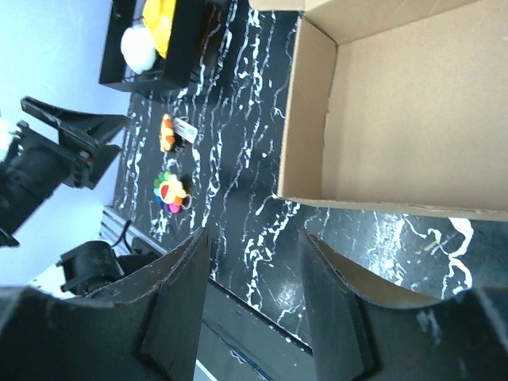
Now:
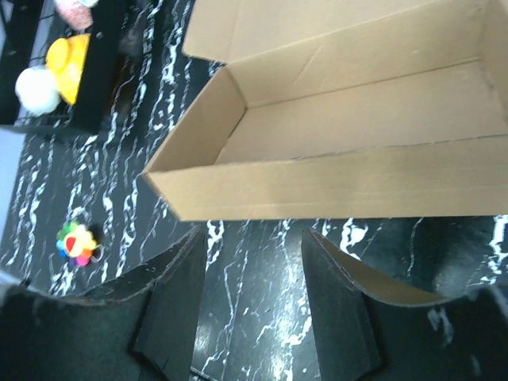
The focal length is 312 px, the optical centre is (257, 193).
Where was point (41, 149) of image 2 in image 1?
[142, 106]
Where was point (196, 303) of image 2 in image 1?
on the gripper
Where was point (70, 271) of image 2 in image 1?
[164, 218]
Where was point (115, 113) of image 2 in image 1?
[203, 66]
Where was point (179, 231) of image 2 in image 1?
[261, 181]
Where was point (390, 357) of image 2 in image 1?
on the gripper
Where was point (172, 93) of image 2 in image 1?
[257, 37]
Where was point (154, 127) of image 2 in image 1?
[239, 75]
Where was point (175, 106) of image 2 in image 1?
[260, 52]
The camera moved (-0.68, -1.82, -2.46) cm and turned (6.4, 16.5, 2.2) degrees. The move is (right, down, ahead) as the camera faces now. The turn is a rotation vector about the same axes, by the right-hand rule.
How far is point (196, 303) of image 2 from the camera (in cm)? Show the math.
Same point in image 1: it moves with the camera, so can't triangulate
Estimated depth ≈ 12.1 cm
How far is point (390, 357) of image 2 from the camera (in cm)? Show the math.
Same point in image 1: it moves with the camera, so can't triangulate
Estimated depth ≈ 5.8 cm
